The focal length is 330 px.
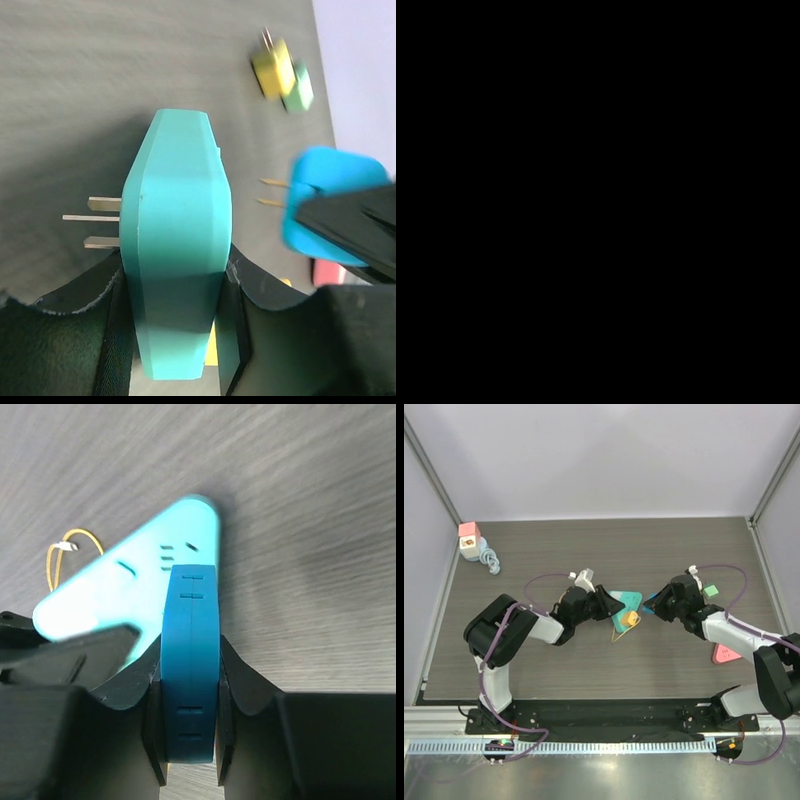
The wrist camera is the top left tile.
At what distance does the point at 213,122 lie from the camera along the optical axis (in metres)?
0.262

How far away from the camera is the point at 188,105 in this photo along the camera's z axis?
0.237 meters

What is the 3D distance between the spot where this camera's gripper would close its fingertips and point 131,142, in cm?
7.2

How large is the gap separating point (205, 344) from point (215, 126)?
17.7cm

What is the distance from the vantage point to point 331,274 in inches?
15.68

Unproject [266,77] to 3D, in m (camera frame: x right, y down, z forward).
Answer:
(0.068, -0.121, 0.326)

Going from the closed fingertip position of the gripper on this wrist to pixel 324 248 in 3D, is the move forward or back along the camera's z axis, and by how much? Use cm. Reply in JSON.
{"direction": "forward", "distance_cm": 3.4}

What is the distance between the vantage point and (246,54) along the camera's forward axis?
0.319 meters

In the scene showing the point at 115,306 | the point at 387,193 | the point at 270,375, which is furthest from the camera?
the point at 387,193

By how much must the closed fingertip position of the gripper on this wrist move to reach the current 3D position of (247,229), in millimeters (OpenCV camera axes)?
(53, 10, 145)

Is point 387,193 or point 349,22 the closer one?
point 387,193

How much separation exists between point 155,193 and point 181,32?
19.1 cm

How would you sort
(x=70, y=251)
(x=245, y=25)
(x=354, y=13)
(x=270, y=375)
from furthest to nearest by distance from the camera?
1. (x=354, y=13)
2. (x=245, y=25)
3. (x=70, y=251)
4. (x=270, y=375)

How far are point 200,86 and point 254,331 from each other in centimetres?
21.9

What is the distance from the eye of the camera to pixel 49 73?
0.151 metres

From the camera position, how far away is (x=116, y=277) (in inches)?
3.66

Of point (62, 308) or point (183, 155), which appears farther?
point (183, 155)

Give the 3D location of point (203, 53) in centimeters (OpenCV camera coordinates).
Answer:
(0.5, -11.6, 26.0)

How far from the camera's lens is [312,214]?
0.584ft

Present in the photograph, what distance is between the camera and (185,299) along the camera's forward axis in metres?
0.106

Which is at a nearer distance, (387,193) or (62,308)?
(62,308)

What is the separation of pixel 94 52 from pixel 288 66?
0.227 meters

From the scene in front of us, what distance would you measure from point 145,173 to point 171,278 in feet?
0.107

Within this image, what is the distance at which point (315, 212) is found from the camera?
178mm

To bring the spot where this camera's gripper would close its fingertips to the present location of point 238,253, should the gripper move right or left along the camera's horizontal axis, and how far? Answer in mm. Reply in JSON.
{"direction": "right", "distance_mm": 24}

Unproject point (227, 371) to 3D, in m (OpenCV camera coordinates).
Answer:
(0.009, 0.052, 0.097)

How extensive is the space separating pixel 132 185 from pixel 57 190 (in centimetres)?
7.5
